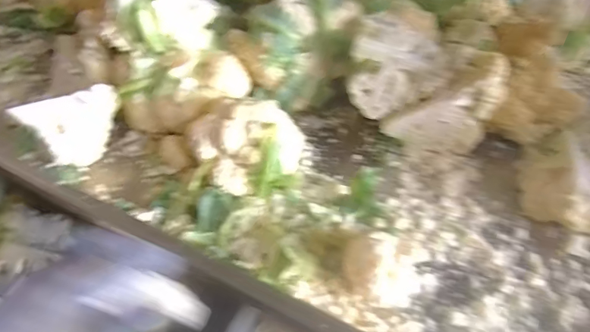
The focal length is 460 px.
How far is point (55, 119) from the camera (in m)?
0.582
